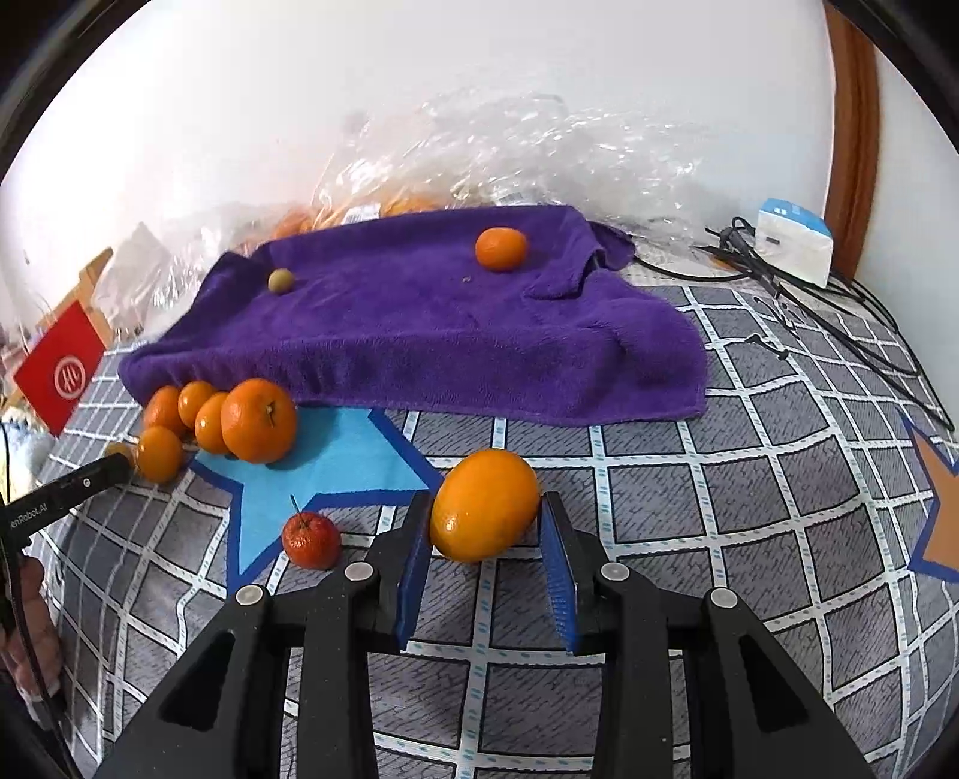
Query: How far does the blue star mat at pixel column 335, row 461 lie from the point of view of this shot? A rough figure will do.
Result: around 16 cm
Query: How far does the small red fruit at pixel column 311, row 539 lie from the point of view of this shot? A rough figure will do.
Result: around 12 cm
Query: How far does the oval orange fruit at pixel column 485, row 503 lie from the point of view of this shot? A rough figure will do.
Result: around 10 cm
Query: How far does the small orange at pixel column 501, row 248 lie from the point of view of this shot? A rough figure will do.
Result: around 25 cm
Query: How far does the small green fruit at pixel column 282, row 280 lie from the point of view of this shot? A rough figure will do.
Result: around 28 cm
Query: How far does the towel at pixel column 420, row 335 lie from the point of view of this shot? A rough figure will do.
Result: around 16 cm
